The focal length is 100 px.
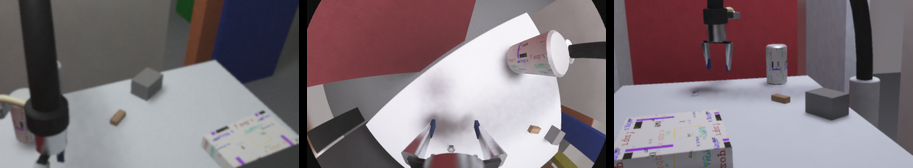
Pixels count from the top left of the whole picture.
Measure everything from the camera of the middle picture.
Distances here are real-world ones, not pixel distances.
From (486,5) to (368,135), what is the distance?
1634 mm

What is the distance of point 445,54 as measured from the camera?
1098mm

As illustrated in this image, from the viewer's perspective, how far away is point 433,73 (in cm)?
20.0

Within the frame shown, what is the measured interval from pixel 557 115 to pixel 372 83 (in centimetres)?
192.6

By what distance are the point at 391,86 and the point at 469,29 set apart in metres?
1.246

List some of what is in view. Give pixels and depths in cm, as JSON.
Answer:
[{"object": "nut", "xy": [451, 150], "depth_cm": 22.4}, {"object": "can", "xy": [540, 55], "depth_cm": 9.2}, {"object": "block", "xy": [534, 129], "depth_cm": 20.5}]

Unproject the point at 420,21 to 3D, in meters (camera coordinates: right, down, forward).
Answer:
(-0.137, -0.238, 0.310)

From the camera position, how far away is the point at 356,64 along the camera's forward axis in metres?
0.222

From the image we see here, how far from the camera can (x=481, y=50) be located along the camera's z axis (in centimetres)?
19.3

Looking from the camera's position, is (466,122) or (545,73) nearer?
(545,73)

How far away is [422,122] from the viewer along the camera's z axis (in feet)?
0.710

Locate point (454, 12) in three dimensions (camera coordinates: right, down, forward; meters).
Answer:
(-0.010, -0.334, 0.377)

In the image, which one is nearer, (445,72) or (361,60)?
(445,72)

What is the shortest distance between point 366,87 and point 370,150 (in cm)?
154.0

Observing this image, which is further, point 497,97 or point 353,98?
point 353,98

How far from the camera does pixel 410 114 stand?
0.214m

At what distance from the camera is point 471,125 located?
21.7 cm

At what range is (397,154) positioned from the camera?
0.238 meters
